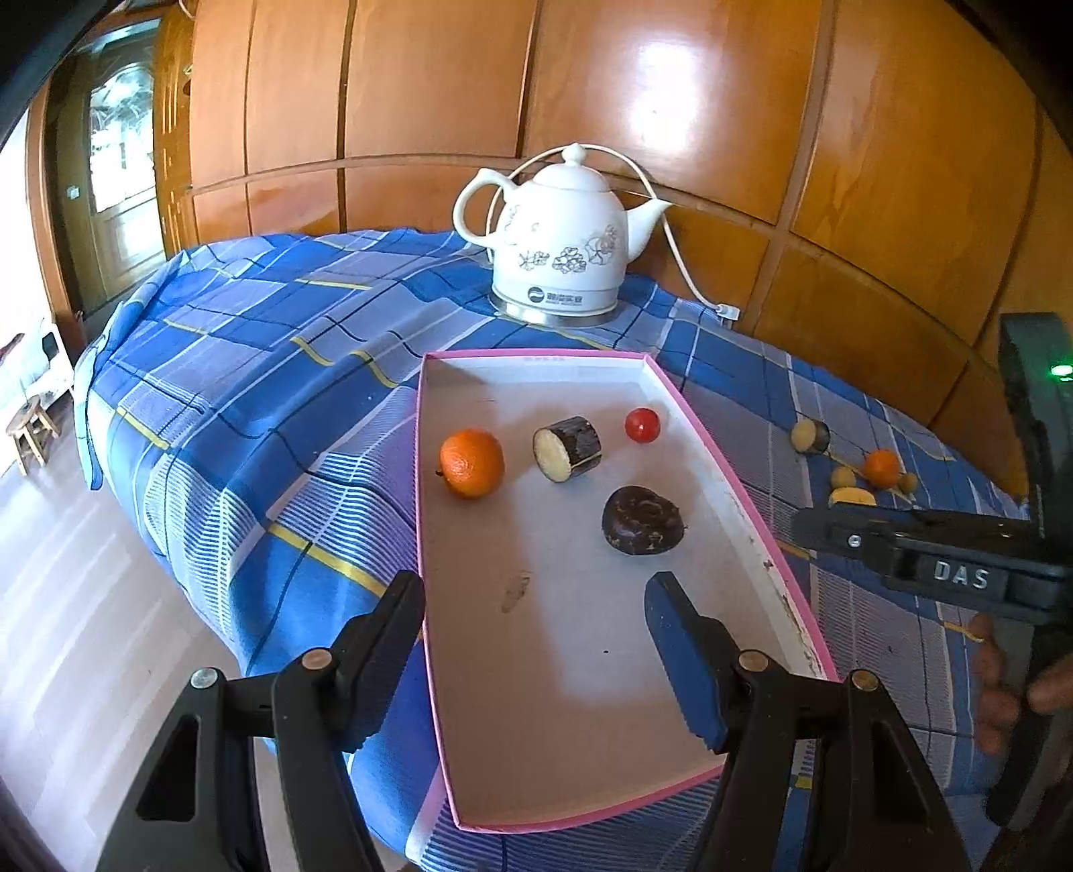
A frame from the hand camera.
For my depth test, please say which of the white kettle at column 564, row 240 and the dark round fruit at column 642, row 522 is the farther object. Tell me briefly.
That's the white kettle.
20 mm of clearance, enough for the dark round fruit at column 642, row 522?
no
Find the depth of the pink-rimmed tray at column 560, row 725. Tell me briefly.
Maybe 156 mm.
